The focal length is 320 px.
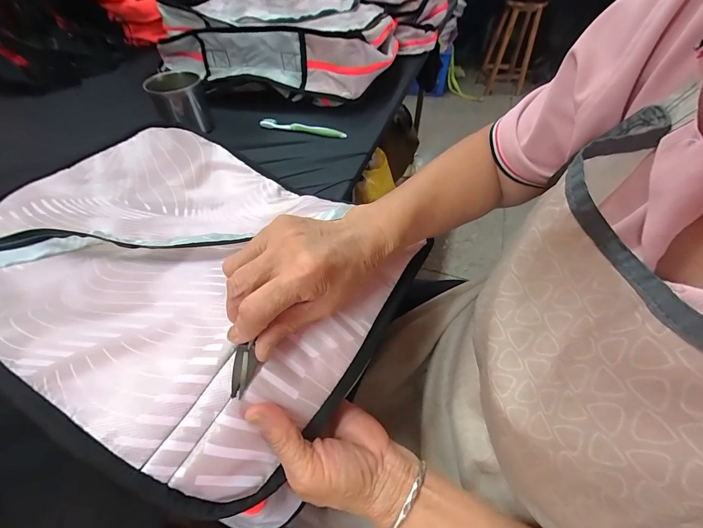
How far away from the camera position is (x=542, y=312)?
0.195 m

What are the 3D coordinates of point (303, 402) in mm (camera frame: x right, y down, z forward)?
(-36, 103, 237)

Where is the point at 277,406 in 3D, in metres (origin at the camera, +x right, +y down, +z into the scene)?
(-0.053, 0.102, 0.226)

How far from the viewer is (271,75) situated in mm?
695

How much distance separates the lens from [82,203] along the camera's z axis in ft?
1.318

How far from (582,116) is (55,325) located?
429 mm

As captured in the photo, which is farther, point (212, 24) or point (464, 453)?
point (212, 24)

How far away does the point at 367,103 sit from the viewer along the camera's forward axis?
724 millimetres

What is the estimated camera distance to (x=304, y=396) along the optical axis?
0.774 feet

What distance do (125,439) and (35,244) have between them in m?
0.281

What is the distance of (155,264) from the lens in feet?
1.064

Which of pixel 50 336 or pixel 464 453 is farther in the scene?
pixel 464 453

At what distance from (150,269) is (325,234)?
0.203 metres

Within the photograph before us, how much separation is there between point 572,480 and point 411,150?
48.39 inches

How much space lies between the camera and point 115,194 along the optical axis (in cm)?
43.0

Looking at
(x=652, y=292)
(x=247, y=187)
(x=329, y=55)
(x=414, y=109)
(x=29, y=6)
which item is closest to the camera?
(x=652, y=292)

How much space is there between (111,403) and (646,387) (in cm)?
29.0

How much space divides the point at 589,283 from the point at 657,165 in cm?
6.9

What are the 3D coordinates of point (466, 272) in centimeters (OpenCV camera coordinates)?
(49.9, 3.5, 138.0)

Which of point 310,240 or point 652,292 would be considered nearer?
point 652,292

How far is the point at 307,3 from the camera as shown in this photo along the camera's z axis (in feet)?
2.914

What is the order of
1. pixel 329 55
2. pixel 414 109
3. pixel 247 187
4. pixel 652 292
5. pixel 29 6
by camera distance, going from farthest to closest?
pixel 414 109, pixel 29 6, pixel 329 55, pixel 247 187, pixel 652 292

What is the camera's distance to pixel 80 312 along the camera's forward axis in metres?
0.264
